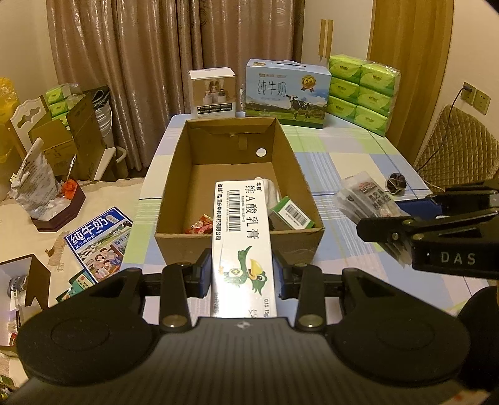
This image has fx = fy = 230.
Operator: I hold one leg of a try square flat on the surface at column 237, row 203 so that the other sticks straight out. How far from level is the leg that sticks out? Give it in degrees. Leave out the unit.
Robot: 83
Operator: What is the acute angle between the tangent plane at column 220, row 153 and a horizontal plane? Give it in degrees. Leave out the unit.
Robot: 89
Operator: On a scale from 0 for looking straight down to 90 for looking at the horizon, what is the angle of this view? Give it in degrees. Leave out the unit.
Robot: 45
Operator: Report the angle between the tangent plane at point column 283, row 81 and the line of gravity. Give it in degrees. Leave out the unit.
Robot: 2
